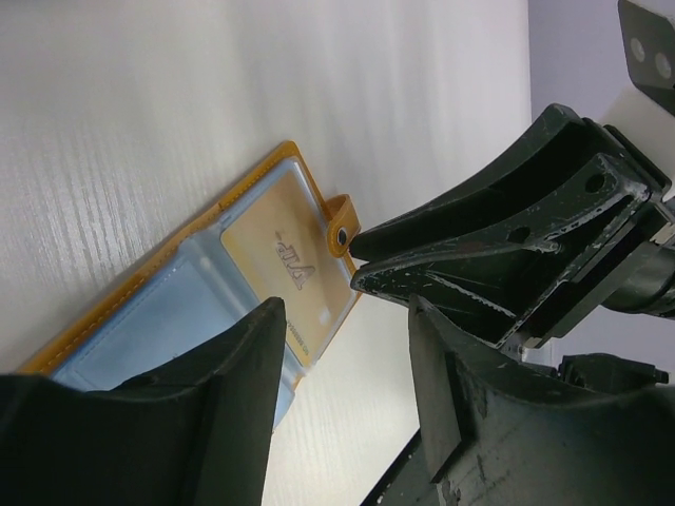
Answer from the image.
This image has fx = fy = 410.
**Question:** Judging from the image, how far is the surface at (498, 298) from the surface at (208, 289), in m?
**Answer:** 0.131 m

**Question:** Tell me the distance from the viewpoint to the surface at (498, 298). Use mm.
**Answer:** 194 mm

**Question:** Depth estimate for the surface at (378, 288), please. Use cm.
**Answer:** 20.0 cm

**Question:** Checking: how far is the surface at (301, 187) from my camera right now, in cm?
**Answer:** 20.6 cm

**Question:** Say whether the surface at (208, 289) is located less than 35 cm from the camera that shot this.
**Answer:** yep

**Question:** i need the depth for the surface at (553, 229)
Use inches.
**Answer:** 6.3 in

